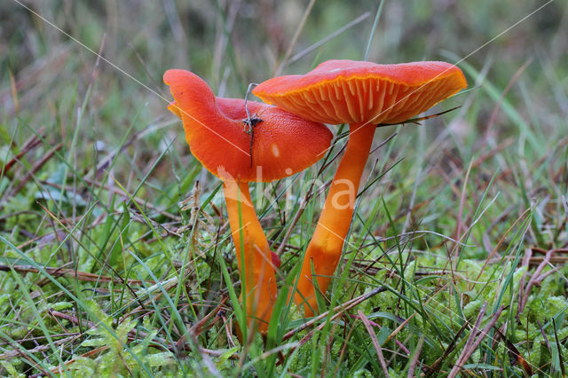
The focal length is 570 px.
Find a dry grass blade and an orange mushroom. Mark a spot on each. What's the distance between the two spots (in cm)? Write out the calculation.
Dry grass blade: at (335, 310), depth: about 12.1 cm
Orange mushroom: at (245, 167), depth: about 12.1 cm
Gap in the image plane: about 3.6 cm
Depth gap = 12.1 - 12.1 = 0.0 cm
Straight-line distance = sqrt(gap in the image plane^2 + depth gap^2) = sqrt(3.6^2 + 0.0^2) = 3.6 cm
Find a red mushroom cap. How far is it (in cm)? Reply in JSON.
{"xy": [363, 90], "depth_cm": 11.6}
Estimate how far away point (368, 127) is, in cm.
12.7
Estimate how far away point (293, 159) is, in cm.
12.1
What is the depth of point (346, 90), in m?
0.114
